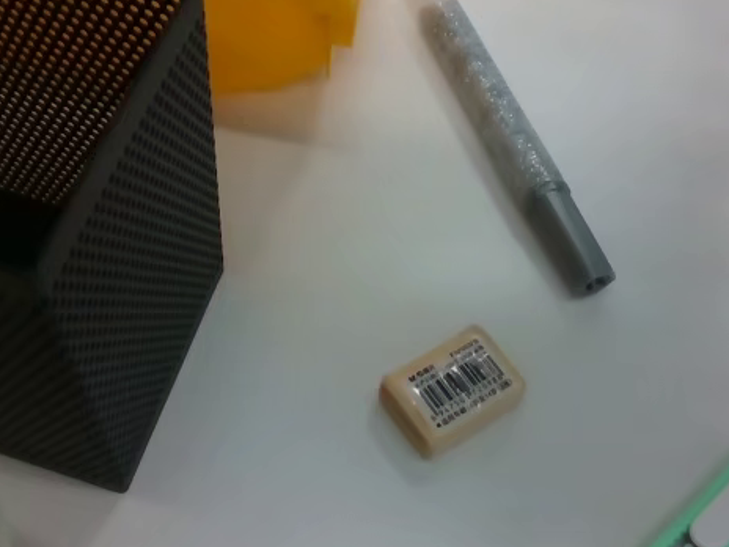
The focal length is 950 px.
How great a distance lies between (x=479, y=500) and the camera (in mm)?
244

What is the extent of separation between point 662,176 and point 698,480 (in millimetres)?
98

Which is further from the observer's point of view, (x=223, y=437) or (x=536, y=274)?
(x=536, y=274)

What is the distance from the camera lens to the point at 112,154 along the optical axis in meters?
0.162

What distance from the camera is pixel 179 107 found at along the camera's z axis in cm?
18.8

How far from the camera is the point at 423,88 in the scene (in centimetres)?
31.4

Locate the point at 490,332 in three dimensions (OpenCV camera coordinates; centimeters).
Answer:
(3.5, 1.7, 26.9)

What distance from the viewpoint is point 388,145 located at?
301 millimetres

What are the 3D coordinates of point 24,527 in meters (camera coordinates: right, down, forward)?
(-0.083, 0.062, 0.231)

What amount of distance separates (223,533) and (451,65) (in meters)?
0.165

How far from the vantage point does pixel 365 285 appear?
0.899 feet

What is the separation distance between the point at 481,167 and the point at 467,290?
0.147ft

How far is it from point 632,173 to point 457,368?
9.7cm

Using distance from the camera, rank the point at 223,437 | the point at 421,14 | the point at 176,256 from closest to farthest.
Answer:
the point at 176,256, the point at 223,437, the point at 421,14

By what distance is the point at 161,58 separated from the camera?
0.560 feet

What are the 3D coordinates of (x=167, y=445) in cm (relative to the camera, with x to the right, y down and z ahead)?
(-5.1, 4.4, 24.4)

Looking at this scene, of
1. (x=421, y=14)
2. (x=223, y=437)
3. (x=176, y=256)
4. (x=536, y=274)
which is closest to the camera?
(x=176, y=256)

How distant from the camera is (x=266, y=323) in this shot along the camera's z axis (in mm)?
265

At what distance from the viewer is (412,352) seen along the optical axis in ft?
0.867

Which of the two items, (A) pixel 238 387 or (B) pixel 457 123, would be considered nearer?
(A) pixel 238 387

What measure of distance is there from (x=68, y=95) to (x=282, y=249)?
0.080m

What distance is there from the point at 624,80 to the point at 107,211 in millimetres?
210
